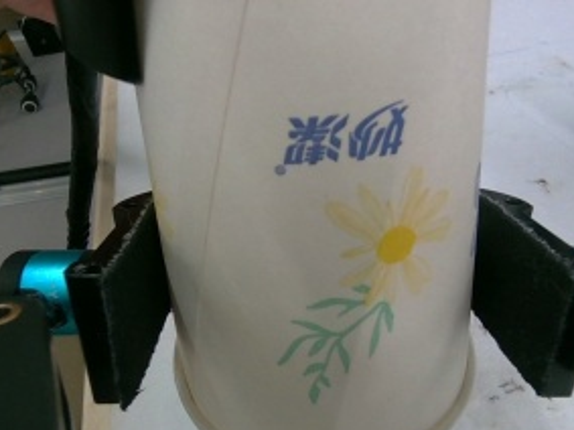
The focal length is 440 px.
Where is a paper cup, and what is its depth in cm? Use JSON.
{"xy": [313, 98], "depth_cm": 6.3}
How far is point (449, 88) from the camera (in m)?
0.067
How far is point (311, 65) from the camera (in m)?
0.061
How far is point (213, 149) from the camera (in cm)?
6.9
